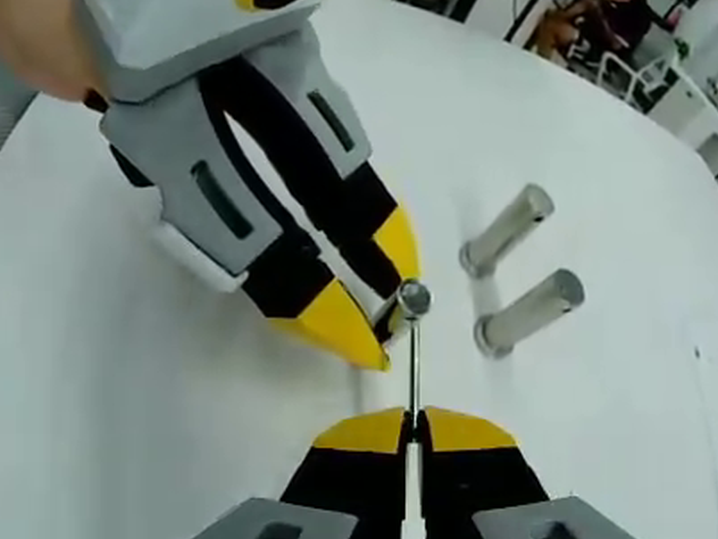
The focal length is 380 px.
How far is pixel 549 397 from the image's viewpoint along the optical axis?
0.19 metres

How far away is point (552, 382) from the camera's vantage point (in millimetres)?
194

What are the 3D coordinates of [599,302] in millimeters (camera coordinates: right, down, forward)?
(176, 28, 239)

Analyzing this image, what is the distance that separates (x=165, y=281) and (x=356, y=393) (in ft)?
0.33

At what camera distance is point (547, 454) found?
17.0 cm

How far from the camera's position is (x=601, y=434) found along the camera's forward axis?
0.18 m

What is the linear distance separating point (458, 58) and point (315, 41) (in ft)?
1.02

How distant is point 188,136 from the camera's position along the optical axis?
0.314 ft

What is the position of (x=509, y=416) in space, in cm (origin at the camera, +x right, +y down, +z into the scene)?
(7.7, 7.9, 17.7)

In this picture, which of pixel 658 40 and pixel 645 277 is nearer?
pixel 645 277

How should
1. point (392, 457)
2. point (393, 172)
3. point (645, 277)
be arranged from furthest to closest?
point (645, 277)
point (393, 172)
point (392, 457)

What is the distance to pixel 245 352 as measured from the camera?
159 mm

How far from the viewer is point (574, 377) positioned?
7.87 inches

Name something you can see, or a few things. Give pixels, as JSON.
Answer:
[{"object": "cotter pin", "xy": [411, 366]}]

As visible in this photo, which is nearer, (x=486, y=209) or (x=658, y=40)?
(x=486, y=209)

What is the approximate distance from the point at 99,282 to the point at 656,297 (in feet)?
1.35

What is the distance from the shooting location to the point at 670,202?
38.7 centimetres

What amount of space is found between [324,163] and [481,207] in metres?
0.15
